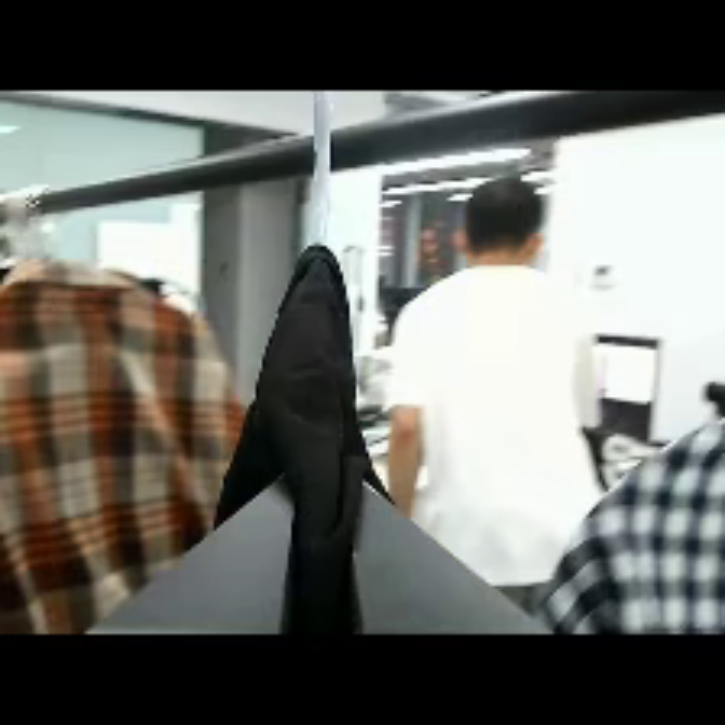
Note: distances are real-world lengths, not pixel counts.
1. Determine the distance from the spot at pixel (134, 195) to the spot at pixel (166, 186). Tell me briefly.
About 5.0 centimeters, straight-line.
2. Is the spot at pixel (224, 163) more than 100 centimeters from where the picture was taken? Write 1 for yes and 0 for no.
0
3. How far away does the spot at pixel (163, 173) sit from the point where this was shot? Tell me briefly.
56.5 centimeters from the camera.
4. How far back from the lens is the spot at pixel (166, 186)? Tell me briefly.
56.7 centimeters.
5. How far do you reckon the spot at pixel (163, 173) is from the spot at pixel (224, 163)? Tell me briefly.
About 7.9 centimeters apart.
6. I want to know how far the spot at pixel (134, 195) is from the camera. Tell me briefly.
It's 60.4 centimeters away.
